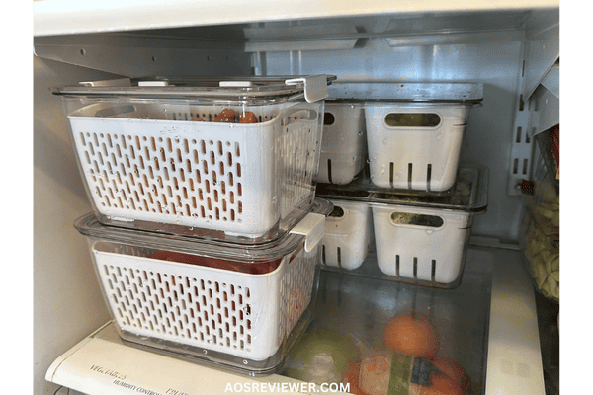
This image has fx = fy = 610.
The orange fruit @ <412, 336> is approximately 3 inches in width.
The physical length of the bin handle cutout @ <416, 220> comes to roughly 3 inches.
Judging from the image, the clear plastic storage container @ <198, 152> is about 10 inches long.
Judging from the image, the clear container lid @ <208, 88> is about 11 inches long.
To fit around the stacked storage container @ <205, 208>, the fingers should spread 10 inches.
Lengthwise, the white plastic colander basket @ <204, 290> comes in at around 9 inches.
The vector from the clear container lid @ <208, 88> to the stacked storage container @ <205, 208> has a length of 5 inches.
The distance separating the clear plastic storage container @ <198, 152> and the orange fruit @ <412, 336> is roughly 14 inches.
